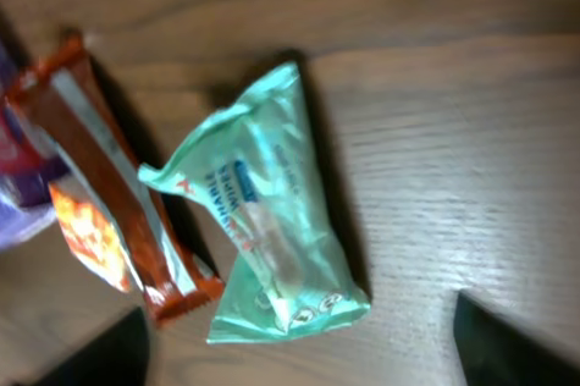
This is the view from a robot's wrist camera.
> Measure how far the green packet seen at [239, 169] is from the gripper's fingertips. A rough figure will do.
3 inches.
> need the TCP aimed at the red-orange packet seen at [55, 98], camera frame up or down?
a) down b) up
b) up
> How far must I translate sideways so my jaws align with the red-orange packet seen at [55, 98]?
a) right: 5 inches b) left: 5 inches
b) left: 5 inches
> Along the gripper's pointing direction, would the red-orange packet seen at [55, 98] lie beyond a 3 inches advance?
a) Yes b) No
a) Yes
